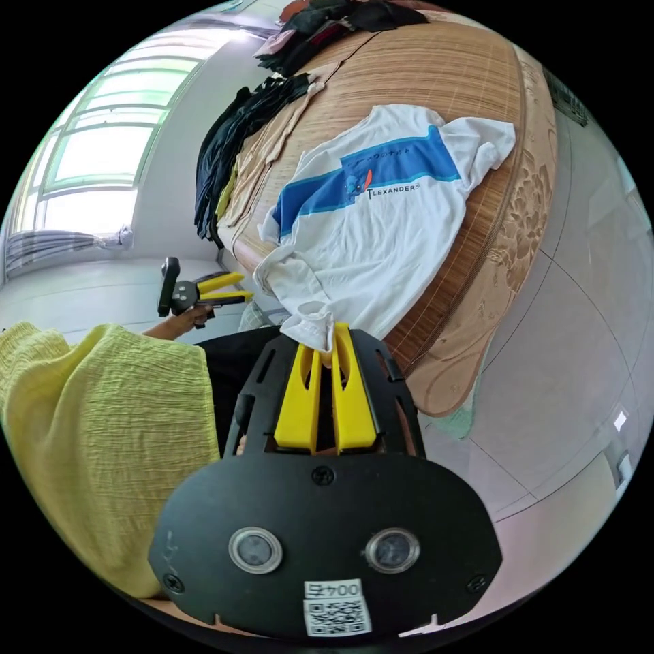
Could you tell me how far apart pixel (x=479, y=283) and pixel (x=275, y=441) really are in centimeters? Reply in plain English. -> Pixel (x=479, y=283) and pixel (x=275, y=441) are 30.1 cm apart.
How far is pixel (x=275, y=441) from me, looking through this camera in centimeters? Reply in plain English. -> The camera sees pixel (x=275, y=441) at a depth of 6.0 cm.
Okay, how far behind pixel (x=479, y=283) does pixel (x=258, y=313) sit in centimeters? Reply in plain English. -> Relative to the camera, pixel (x=258, y=313) is deeper than pixel (x=479, y=283) by 63.9 cm.
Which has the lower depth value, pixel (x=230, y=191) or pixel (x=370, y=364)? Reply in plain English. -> In this photo, of pixel (x=230, y=191) and pixel (x=370, y=364), the one closer to the camera is pixel (x=370, y=364).
